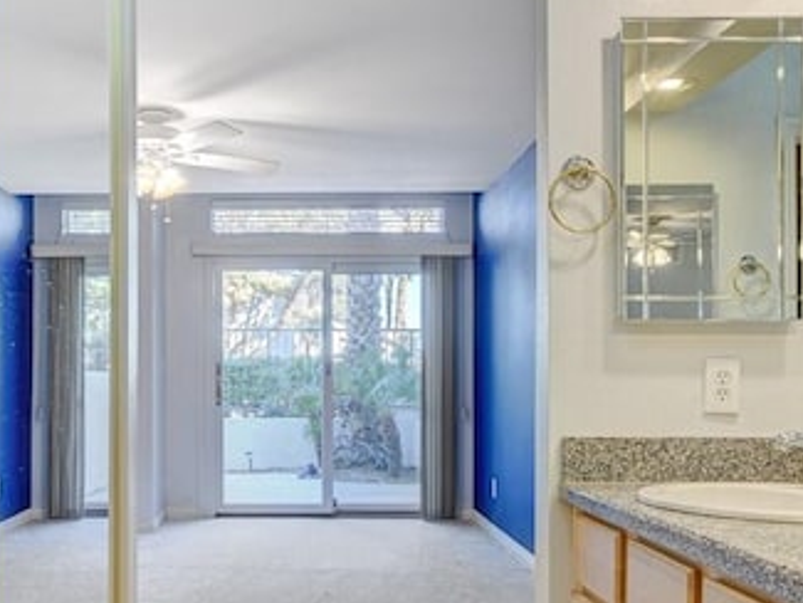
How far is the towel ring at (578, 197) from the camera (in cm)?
200.2
